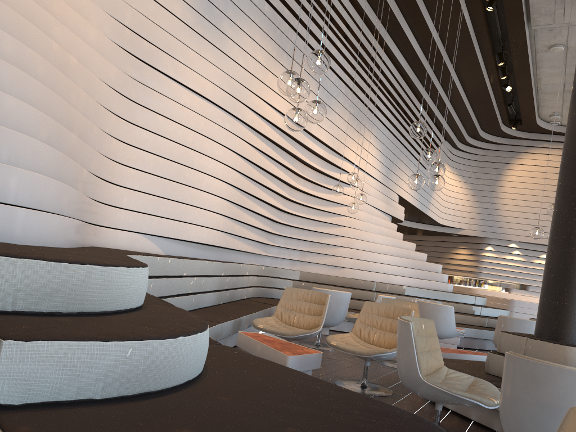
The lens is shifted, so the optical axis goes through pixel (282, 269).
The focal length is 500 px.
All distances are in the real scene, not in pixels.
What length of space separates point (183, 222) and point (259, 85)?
191 cm

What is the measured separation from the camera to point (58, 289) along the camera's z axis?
1534 mm

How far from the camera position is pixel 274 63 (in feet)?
19.6

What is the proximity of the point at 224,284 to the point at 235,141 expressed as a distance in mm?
1734

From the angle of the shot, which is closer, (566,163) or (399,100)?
(566,163)

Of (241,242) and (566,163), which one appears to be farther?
(241,242)

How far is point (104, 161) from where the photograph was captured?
12.6 ft

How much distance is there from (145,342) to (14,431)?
41cm

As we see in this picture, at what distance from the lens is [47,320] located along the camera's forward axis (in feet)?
4.76

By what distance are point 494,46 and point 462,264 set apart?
25.5 ft

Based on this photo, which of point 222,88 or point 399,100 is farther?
point 399,100

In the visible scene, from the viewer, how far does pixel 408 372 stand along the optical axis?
10.2ft

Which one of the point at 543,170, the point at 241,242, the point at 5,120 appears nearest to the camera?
the point at 5,120

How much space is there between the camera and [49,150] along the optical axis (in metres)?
2.64

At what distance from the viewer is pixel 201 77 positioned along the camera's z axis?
15.9ft

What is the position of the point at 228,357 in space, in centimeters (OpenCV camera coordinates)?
(-24, 39, 218)

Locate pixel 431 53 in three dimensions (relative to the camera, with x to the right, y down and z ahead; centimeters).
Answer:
(299, -433, 995)

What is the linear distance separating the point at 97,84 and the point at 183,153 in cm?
122

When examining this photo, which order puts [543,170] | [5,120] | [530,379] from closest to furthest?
[530,379] → [5,120] → [543,170]

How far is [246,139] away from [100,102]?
2.25 meters

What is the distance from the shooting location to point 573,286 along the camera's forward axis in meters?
3.75

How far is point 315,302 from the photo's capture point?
5.12 meters

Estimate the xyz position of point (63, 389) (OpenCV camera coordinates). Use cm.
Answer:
(-56, 31, 127)
